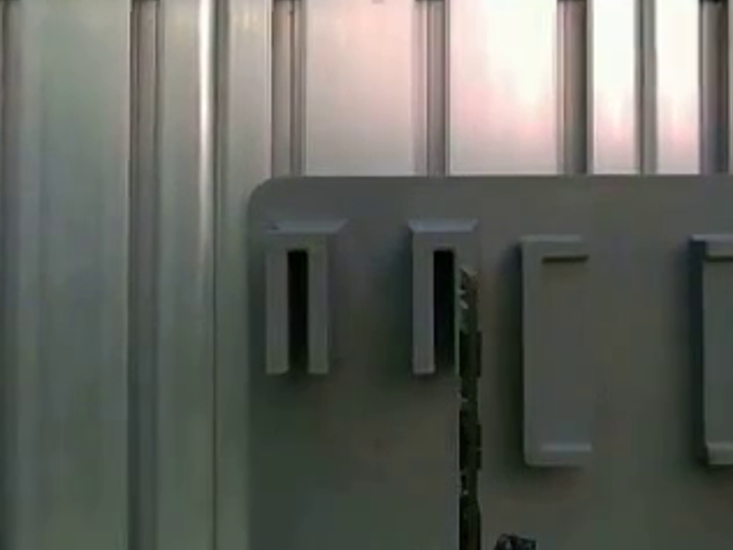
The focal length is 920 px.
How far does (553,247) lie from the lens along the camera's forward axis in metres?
0.24

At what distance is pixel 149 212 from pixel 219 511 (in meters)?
0.09

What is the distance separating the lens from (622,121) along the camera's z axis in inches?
9.84

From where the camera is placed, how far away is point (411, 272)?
9.78 inches

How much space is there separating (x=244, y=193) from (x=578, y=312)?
9.6cm

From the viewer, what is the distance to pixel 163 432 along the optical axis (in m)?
0.26

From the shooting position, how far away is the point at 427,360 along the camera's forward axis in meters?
0.23

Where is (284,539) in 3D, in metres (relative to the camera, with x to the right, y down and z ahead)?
(-0.022, 0.071, 0.255)

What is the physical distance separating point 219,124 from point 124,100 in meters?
0.03

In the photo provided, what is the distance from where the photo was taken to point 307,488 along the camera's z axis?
9.98 inches

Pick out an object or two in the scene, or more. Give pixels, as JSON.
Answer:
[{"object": "ram", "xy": [467, 409]}]

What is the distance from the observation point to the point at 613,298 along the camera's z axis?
9.70 inches

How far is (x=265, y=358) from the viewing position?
253mm

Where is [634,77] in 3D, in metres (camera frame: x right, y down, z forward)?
(0.075, -0.055, 0.250)

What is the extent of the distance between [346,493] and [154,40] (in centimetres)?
13.7
